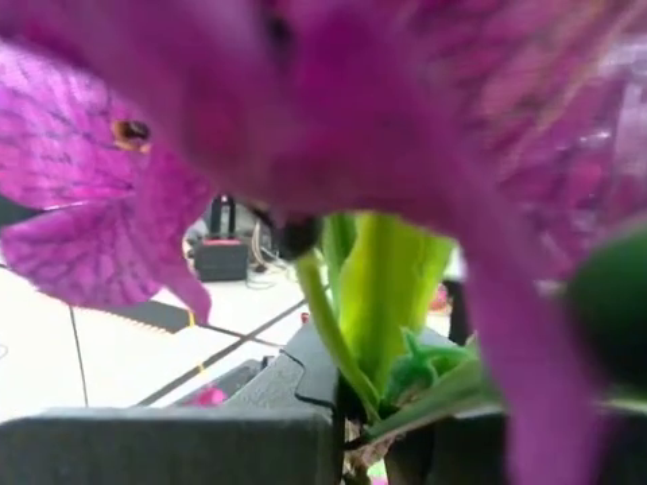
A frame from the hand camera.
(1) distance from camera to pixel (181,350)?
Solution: 9 ft
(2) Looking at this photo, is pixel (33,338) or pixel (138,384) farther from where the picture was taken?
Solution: Pixel (33,338)
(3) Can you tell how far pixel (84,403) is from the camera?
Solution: 7 ft
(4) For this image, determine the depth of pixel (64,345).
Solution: 9 ft
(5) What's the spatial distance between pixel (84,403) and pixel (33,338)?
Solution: 3 ft
